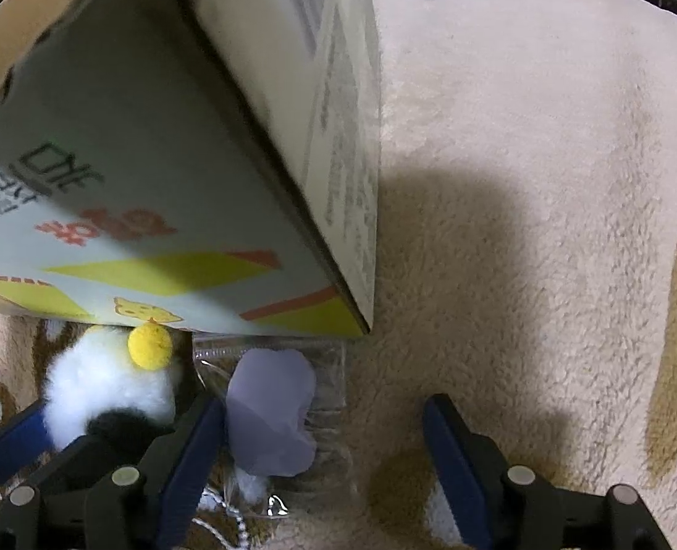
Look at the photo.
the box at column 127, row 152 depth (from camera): 3 centimetres
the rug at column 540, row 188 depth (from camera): 13 centimetres
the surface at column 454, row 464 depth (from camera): 9 centimetres
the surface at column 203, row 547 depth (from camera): 12 centimetres
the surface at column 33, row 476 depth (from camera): 8 centimetres
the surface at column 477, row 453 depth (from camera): 8 centimetres
